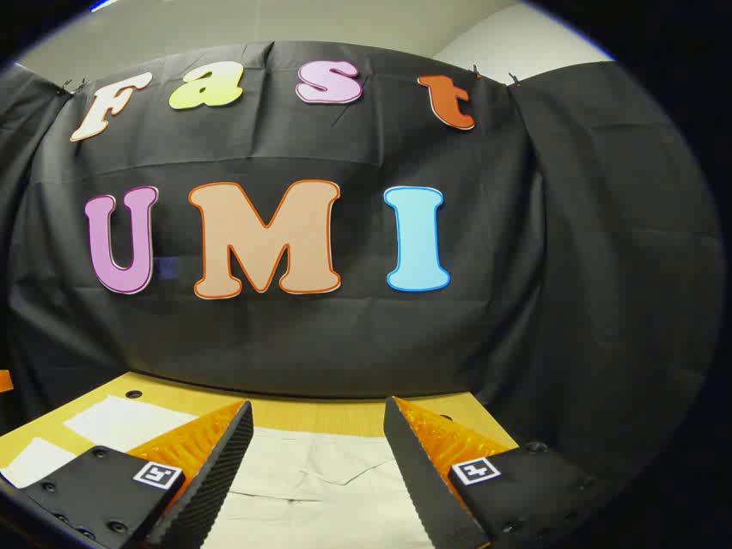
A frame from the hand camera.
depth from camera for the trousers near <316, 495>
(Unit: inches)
About 12 inches
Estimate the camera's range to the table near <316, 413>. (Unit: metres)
About 0.59 metres
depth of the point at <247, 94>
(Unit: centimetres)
About 54 centimetres
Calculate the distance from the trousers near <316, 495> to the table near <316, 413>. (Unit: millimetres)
About 286 millimetres
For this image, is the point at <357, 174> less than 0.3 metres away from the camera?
No
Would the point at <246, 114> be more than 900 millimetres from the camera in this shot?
No
